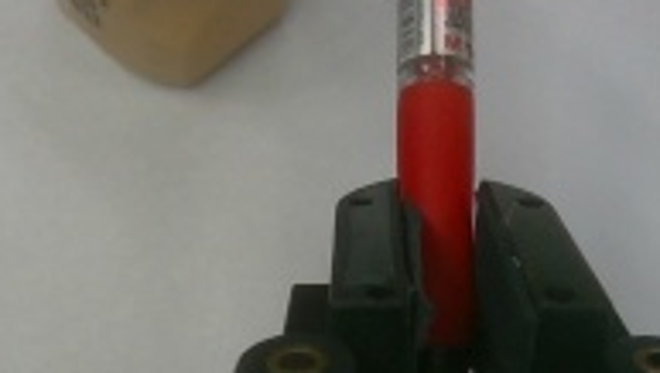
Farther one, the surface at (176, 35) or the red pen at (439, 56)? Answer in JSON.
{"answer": "surface at (176, 35)"}
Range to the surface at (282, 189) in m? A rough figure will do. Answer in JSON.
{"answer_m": 0.23}
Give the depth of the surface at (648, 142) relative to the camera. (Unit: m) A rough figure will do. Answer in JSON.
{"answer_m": 0.24}
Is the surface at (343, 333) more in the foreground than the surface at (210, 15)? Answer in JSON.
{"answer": true}
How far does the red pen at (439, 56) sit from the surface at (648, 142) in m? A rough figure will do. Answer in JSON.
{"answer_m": 0.16}
